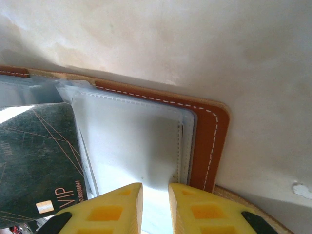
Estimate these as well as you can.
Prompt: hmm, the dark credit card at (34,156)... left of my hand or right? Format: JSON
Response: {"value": "left"}

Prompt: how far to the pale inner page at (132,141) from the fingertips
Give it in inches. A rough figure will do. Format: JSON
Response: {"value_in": 1}

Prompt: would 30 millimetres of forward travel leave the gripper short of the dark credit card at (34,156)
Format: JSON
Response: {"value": false}

